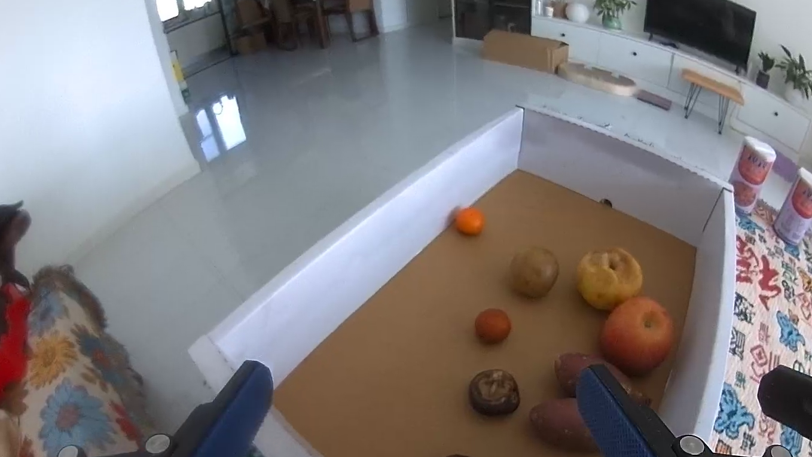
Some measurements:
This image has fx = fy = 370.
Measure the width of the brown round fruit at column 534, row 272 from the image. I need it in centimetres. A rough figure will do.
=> 5 centimetres.
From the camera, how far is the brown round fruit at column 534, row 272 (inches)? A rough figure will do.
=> 13 inches.
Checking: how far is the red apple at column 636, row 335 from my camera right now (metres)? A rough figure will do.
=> 0.26 metres.
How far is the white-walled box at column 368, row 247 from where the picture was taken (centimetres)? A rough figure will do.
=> 33 centimetres.
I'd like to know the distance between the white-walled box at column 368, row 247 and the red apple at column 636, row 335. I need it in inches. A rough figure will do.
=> 10 inches.
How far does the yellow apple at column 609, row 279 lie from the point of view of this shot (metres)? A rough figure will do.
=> 0.31 metres.
